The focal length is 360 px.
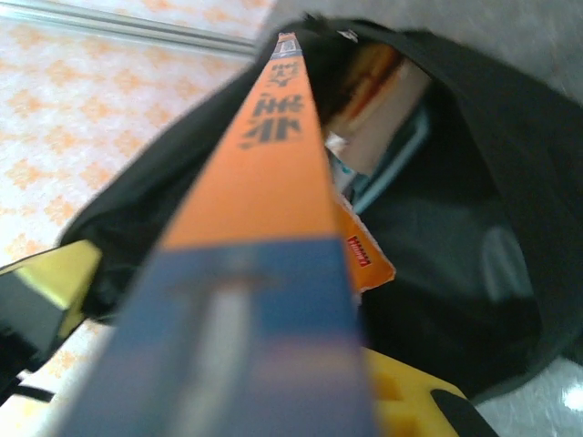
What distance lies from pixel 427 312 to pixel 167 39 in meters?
0.798

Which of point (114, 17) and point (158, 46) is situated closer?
point (114, 17)

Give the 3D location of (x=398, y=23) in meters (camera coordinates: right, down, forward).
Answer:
(0.112, -0.209, 0.383)

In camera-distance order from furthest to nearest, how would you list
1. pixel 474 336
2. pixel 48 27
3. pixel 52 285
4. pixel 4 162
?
pixel 48 27
pixel 4 162
pixel 474 336
pixel 52 285

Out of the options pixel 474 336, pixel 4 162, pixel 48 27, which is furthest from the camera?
pixel 48 27

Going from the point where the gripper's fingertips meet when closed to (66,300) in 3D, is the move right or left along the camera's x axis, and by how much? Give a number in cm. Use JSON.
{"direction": "left", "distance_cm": 13.7}

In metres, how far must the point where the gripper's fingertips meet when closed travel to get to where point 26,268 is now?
0.193

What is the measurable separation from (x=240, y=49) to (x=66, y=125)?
422 millimetres

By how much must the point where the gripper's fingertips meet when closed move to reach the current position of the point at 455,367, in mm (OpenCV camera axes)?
(134, 93, 204)

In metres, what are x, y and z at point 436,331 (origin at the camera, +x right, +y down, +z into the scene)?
(0.127, 0.104, 0.318)

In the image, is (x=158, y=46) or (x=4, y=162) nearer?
(x=4, y=162)

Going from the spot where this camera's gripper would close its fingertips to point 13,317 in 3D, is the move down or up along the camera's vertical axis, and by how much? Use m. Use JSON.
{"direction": "down", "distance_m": 0.025}

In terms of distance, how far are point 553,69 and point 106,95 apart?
2.587ft

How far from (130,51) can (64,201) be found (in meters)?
0.360

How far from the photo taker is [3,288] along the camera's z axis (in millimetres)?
203

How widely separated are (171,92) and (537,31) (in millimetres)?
735

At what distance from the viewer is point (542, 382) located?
25.2 centimetres

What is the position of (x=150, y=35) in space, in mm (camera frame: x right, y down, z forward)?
(-322, -402, 786)

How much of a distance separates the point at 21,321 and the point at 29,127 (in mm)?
643

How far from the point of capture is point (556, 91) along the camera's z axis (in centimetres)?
23.7

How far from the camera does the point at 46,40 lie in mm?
720

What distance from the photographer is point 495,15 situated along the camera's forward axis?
0.279m

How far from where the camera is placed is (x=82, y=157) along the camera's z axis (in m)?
0.720

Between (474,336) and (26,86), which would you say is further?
(26,86)

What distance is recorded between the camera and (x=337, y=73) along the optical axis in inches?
11.95

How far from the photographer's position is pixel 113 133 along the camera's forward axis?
2.455 ft

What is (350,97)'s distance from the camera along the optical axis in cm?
30.2
